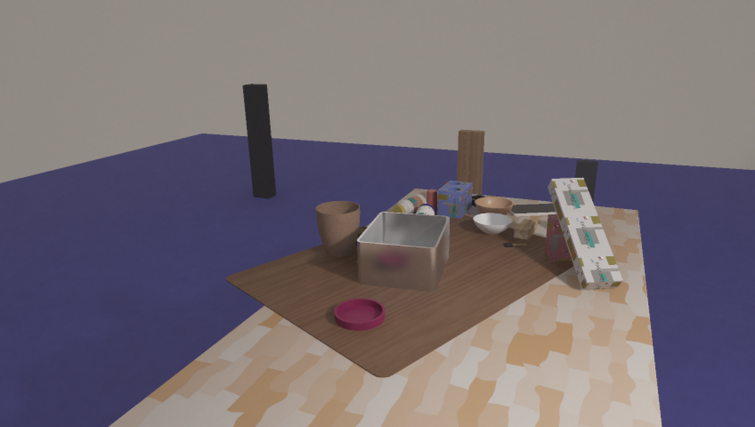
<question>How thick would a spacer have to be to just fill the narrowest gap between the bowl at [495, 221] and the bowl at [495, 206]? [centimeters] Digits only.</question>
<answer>2.7</answer>
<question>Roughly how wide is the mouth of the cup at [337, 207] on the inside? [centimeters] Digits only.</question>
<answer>8.5</answer>
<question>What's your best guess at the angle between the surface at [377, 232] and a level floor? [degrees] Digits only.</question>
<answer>90</answer>
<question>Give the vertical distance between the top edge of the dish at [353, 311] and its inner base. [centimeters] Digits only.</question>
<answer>1.1</answer>
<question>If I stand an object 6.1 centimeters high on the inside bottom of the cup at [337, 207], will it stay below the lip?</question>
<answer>Yes</answer>
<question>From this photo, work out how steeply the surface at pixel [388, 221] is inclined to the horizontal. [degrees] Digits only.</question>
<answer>90</answer>
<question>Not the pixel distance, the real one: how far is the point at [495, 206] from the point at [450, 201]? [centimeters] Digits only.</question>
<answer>12.6</answer>
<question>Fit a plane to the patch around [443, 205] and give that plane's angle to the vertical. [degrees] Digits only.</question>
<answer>0</answer>
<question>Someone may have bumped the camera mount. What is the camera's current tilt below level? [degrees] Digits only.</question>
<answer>19</answer>
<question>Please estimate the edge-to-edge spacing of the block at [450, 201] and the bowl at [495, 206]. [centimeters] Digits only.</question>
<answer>2.1</answer>
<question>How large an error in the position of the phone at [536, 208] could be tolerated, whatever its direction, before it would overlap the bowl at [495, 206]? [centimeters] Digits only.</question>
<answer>1.4</answer>
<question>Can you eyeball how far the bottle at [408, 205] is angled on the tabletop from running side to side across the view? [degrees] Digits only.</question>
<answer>51</answer>
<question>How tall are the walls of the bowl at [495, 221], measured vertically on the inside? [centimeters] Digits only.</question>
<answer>2.7</answer>
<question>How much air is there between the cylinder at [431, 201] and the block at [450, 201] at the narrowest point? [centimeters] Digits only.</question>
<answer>1.0</answer>
